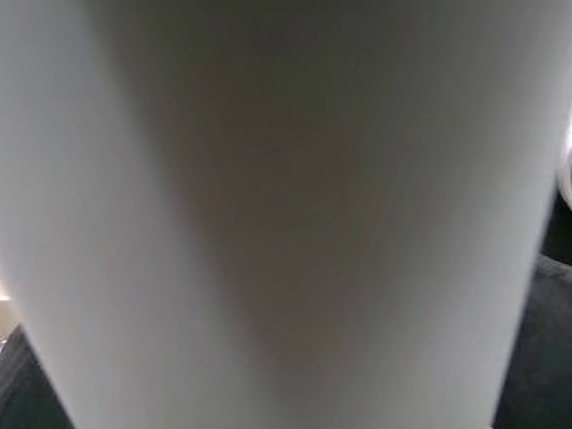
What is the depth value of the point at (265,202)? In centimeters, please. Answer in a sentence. The point at (265,202) appears at a camera distance of 4.6 cm.
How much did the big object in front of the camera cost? The photo doesn't show its price, so I can't tell.
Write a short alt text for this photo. Blurry close-up of a smooth grey tapered object
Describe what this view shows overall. A blurry, smooth grey surface that narrows toward the bottom fills most of the view, with a darker shadowed area down its middle. Dark areas show at the lower left and lower right, and part of something pale and curved is at the right edge. It is too close and out of focus to say what the main object is.
